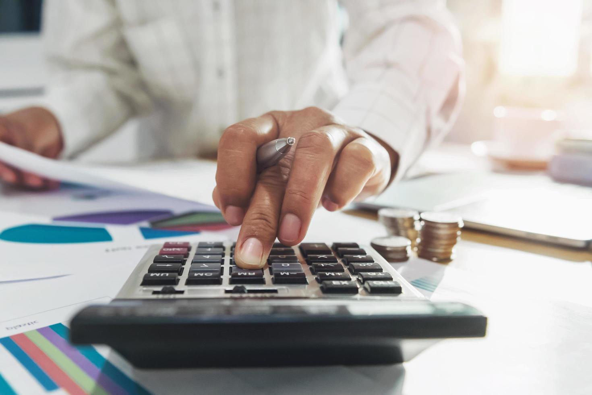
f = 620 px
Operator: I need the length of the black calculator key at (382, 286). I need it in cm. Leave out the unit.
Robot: 1.5
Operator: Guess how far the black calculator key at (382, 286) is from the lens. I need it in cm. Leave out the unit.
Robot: 25.1
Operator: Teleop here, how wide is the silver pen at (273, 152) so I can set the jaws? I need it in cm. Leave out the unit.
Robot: 1.1
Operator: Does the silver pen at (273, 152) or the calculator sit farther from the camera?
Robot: silver pen
